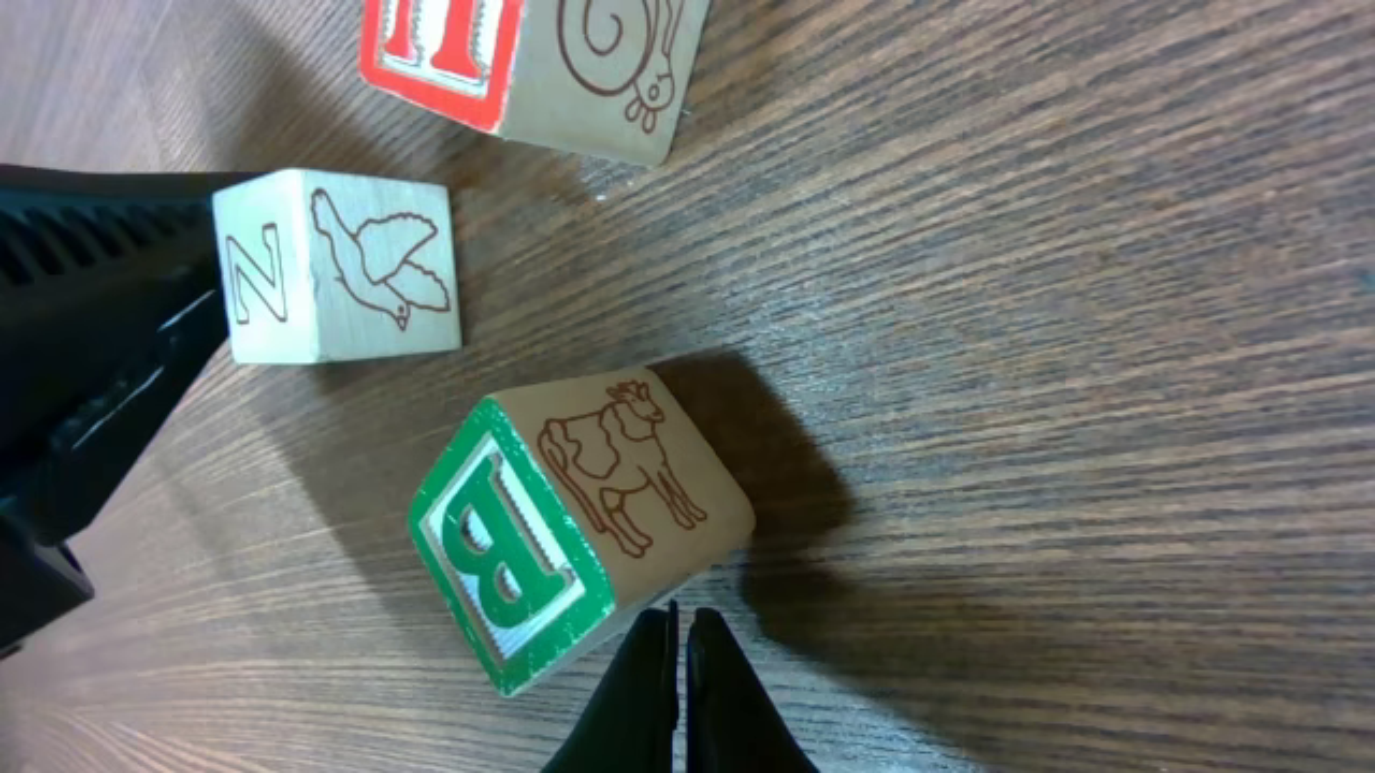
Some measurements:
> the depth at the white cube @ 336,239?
11.0cm from the camera.
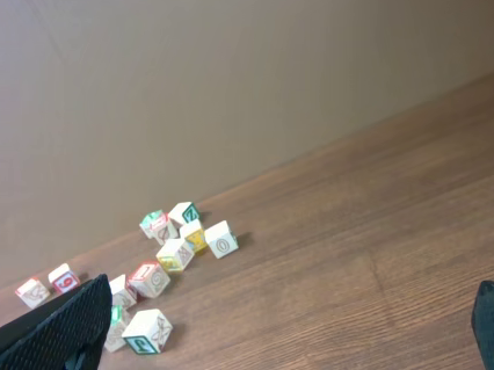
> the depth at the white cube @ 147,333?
35.6cm from the camera.
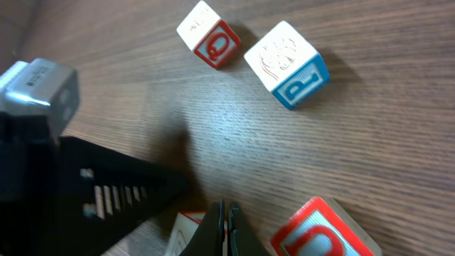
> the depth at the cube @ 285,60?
11.6cm from the camera.
